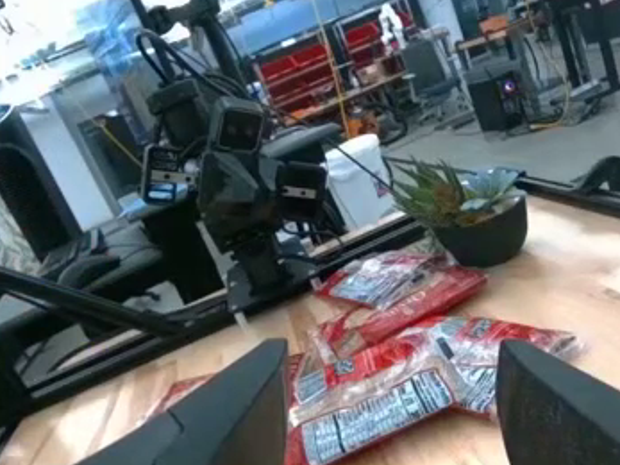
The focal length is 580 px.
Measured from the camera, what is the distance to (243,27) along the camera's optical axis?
4360mm

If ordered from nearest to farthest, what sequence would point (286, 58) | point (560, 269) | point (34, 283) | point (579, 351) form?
point (579, 351), point (560, 269), point (34, 283), point (286, 58)

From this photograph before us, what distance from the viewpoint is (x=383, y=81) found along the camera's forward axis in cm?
453.8

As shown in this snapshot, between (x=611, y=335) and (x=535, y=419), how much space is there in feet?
1.084

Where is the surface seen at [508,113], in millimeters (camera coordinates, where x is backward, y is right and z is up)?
(-4353, 1504, 895)

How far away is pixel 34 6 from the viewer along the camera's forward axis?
3653 mm

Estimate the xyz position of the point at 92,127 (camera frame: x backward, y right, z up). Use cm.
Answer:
(-379.4, -138.8, 66.3)

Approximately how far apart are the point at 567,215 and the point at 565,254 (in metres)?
0.108

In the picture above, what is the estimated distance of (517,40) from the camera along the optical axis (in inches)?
168.90

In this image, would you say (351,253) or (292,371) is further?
(351,253)

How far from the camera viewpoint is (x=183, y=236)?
1155 mm

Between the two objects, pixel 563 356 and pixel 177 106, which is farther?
pixel 177 106

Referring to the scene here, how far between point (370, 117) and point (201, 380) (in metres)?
4.207

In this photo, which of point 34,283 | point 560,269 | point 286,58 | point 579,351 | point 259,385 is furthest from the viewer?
point 286,58

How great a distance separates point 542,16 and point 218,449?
4.796 metres

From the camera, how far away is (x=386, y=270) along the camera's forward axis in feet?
2.054

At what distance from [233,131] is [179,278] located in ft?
2.036

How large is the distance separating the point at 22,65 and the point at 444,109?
303.1 cm

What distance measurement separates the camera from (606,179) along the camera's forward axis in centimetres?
65.1

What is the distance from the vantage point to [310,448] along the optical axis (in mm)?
385

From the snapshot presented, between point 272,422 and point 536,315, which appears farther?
point 536,315

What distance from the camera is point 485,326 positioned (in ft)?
1.450

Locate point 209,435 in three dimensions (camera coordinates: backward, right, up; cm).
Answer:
(-6.7, -1.2, -2.4)
